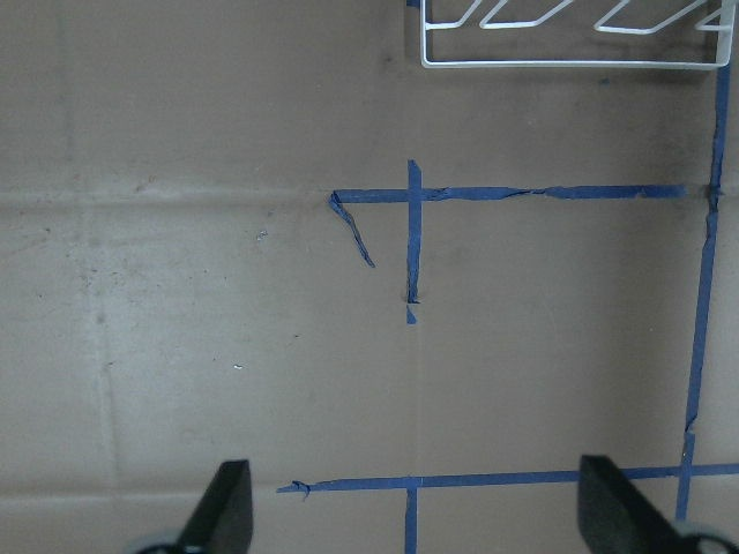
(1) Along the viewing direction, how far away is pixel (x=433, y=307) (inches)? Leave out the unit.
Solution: 17.0
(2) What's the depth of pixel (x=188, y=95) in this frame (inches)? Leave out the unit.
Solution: 15.5
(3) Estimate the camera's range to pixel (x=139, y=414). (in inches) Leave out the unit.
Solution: 17.1
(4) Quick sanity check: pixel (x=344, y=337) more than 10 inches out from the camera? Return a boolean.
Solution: true
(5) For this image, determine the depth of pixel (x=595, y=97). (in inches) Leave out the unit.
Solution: 16.1
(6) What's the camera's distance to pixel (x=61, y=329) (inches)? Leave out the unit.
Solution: 16.5
